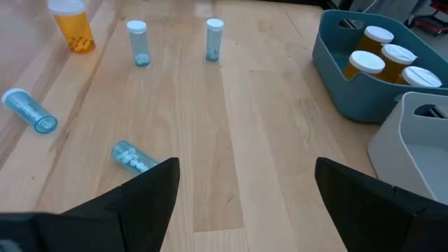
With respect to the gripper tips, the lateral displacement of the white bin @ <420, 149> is 249 millimetres right.
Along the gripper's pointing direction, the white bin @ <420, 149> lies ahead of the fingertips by 175 millimetres.
